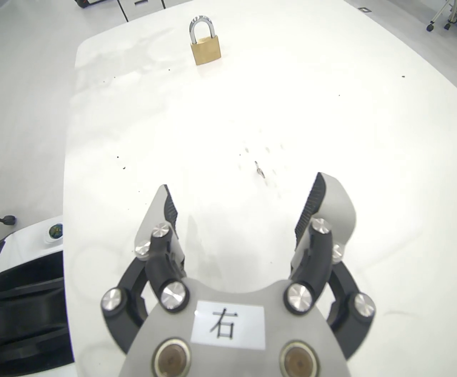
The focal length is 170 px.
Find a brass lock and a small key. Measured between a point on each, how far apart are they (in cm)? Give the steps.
Brass lock: at (204, 46), depth ≈ 26.2 cm
Small key: at (259, 170), depth ≈ 19.5 cm
Offset in the image plane ≈ 21.3 cm
Depth offset = 26.2 - 19.5 = 6.7 cm
Total distance = √(offset in the image plane² + depth offset²) = √(21.3² + 6.7²) = 22.3 cm
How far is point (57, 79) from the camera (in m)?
1.483
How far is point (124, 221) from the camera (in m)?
0.191
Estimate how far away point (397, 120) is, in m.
0.206
